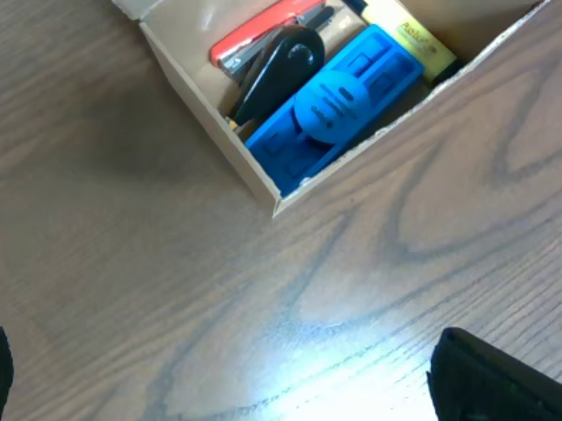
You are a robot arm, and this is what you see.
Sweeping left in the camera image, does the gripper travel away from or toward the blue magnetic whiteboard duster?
Away from.
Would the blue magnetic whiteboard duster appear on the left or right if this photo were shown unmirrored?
Right.
